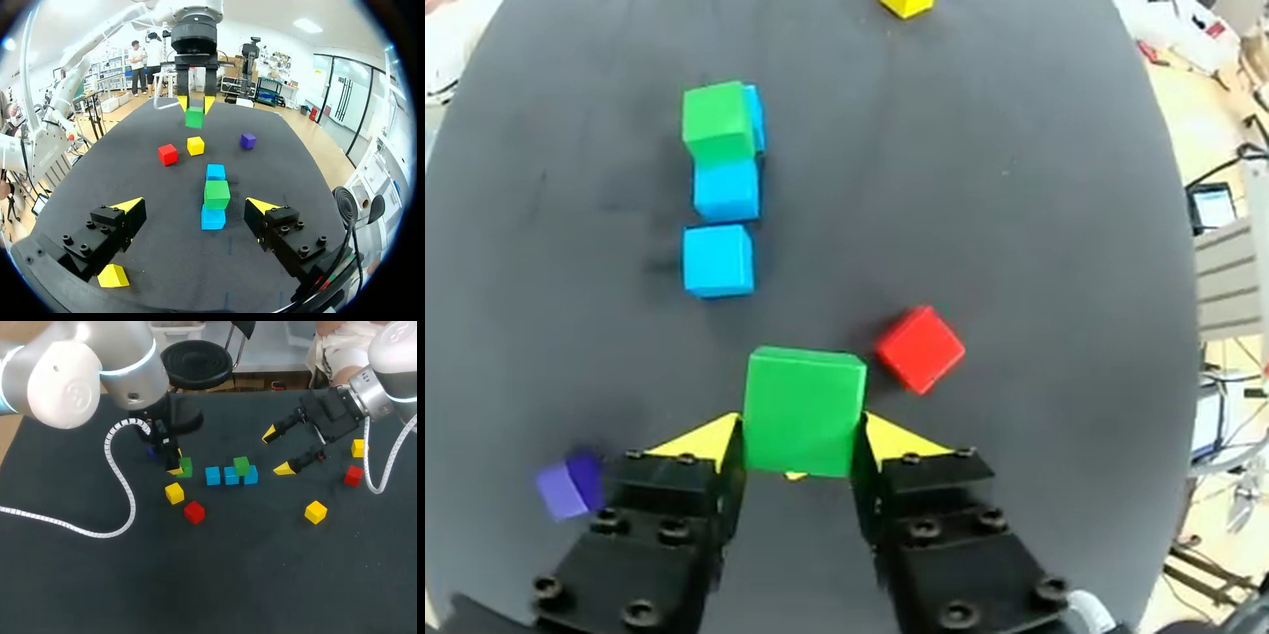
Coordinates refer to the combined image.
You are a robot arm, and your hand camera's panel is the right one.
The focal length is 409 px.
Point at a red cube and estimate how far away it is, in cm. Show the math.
Position in the image: (921, 350)
Endpoints: (893, 376), (944, 325)
Apparent size = √((944 − 893)² + (376 − 325)²) = 72 px
Actual size ≈ 3.4 cm
Distance from the camera = focal length × actual size ÷ apparent size = 409 × 3.4 ÷ 72 = 19.3 cm
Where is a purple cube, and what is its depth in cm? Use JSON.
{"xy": [567, 487], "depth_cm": 17.7}
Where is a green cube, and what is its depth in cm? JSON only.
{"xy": [803, 409], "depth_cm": 9.8}
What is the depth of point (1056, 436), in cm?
19.2
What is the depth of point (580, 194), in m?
0.245
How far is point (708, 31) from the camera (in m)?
0.266
